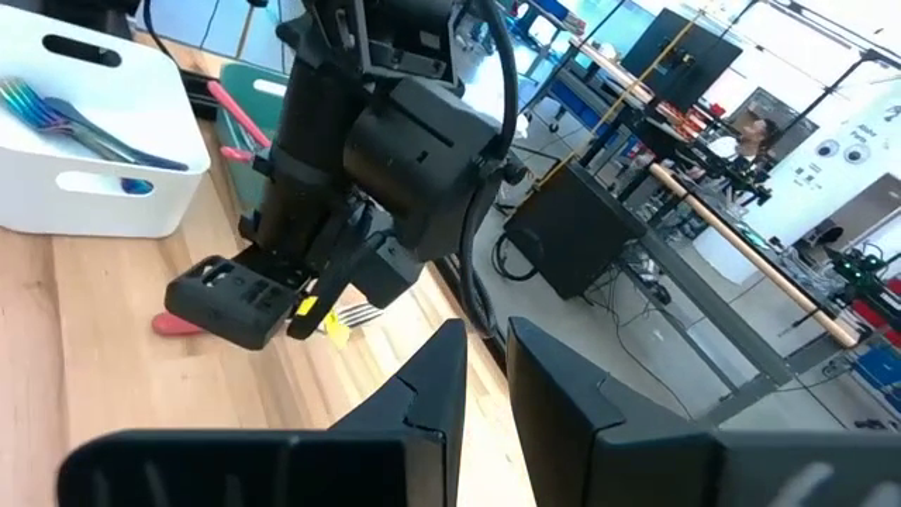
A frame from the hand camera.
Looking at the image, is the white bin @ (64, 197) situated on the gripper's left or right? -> left
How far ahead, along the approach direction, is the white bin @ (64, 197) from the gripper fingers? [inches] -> 8.5 in
